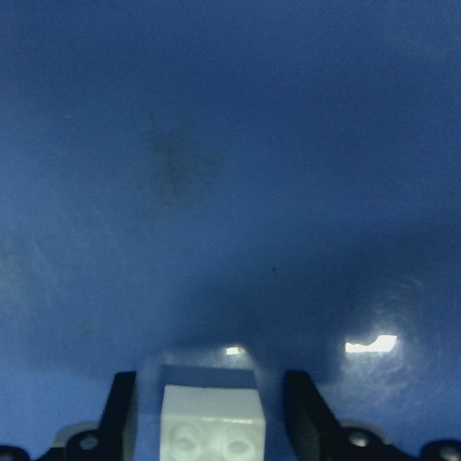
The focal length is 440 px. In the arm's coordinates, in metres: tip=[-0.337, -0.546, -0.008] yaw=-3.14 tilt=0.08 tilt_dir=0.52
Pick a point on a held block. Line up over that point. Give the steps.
Held block: at (213, 420)
Spot straight below the gripper: (214, 391)
Error right in the image ~ 0.000 m
Error up in the image ~ 0.004 m
Image right, in the arm's axes = (cos(yaw), sin(yaw)) = (cos(-3.14), sin(-3.14)) = (-1.000, -0.002)
Image up, in the arm's axes = (-sin(yaw), cos(yaw)) = (0.002, -1.000)
Move = error right * image right + error up * image up = 0.000 * (-1.000, -0.002) + 0.004 * (0.002, -1.000) = (0.000, -0.004) m
Target = tip + move = (-0.337, -0.546) + (0.000, -0.004) = (-0.337, -0.550) m
Length of the move = sqrt(0.000**2 + (-0.004)**2) = 0.004 m
Already lined up (within 0.02 m)? 0.004 < 0.02, so yes
